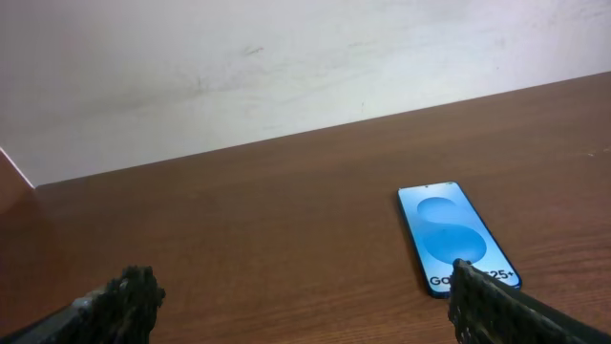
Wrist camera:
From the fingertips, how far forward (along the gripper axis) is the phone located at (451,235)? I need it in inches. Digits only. 7.2
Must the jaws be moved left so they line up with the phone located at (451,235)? no
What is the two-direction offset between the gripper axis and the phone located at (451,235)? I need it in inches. 5.8 to the right / 4.8 down
